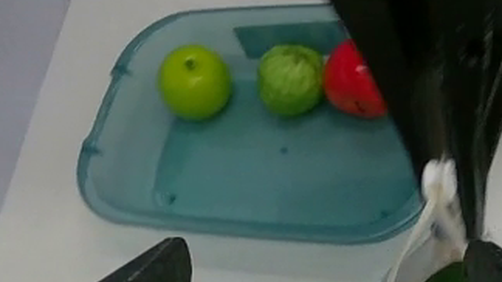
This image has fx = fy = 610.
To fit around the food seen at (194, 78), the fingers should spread 7.9 centimeters.
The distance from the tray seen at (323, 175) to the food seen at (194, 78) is 17.0 centimeters.
